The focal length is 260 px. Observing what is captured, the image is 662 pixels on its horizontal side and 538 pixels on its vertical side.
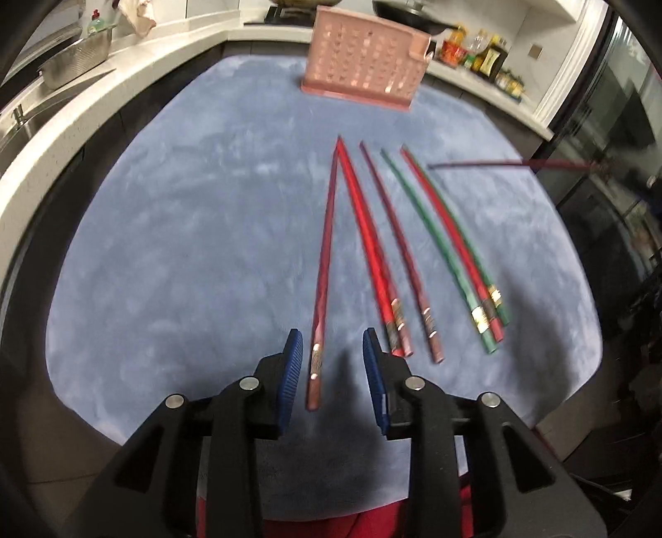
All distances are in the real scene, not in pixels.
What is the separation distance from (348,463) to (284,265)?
13.8 cm

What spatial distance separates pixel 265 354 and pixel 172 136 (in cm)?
26.3

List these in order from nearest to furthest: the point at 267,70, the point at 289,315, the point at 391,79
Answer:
1. the point at 289,315
2. the point at 391,79
3. the point at 267,70

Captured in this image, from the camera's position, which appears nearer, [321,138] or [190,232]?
[190,232]

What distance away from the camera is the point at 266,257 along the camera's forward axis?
0.175m

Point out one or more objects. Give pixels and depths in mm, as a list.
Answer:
- maroon stick (404, 253): 199 mm
- dark red chopstick (325, 265): 182 mm
- blue mat (165, 231): 167 mm

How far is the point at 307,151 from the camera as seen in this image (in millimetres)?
241

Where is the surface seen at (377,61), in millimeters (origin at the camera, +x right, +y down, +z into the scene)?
(67, -301, 274)

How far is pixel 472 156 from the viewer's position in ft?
1.086

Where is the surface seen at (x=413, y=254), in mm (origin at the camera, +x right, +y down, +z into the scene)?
(67, -12, 203)

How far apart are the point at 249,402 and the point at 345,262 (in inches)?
5.17

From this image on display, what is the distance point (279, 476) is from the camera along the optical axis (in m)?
0.109

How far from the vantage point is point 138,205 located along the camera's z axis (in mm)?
173

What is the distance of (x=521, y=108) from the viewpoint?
0.712 metres

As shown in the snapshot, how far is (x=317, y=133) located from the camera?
0.263 meters

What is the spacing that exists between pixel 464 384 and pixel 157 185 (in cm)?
30.8

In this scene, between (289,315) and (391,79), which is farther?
(391,79)

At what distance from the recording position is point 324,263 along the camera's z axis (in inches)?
7.16
